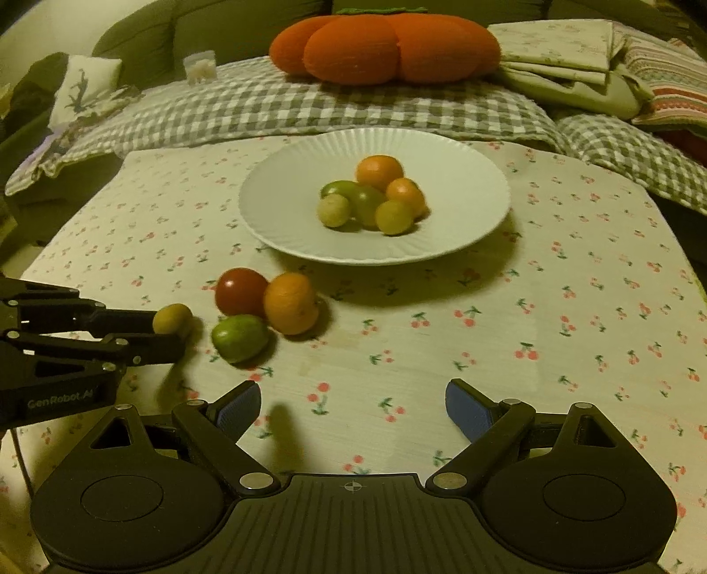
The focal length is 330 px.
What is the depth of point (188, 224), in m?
0.29
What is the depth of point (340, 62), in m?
0.33
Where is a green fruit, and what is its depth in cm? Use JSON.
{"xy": [239, 337], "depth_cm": 17.4}
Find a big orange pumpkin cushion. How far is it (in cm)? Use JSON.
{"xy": [362, 48], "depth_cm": 31.3}
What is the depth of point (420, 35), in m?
0.30
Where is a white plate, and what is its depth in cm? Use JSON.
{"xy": [467, 192], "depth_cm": 24.4}
